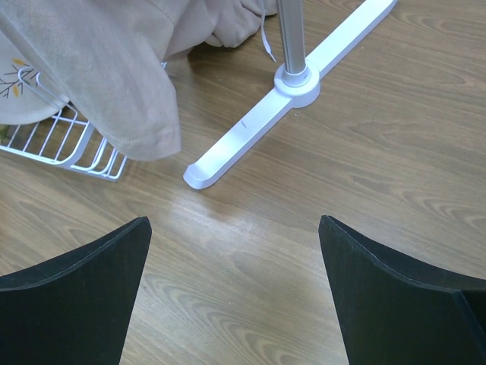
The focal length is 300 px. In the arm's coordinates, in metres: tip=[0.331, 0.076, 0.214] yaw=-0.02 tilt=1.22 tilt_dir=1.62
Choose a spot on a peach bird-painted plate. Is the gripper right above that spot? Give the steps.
Peach bird-painted plate: pixel (23, 106)
Going straight down, the gripper lands at: (271, 260)
Gap right in the picture ~ -0.330 m
Gap up in the picture ~ 0.207 m
Picture right, in the arm's axes = (cos(yaw), sin(yaw)) = (cos(-0.02), sin(-0.02)) = (1.000, -0.020)
Picture up, in the arm's axes = (-sin(yaw), cos(yaw)) = (0.020, 1.000)
Move = gap right * picture right + gap up * picture up = -0.330 * (1.000, -0.020) + 0.207 * (0.020, 1.000) = (-0.326, 0.214) m
Goal = tip + move = (0.331, 0.076) + (-0.326, 0.214) = (0.005, 0.290) m
Distance to move = sqrt((-0.326)**2 + 0.214**2) = 0.390 m
Lined up (within 0.02 m)? 0.390 >= 0.02, so no
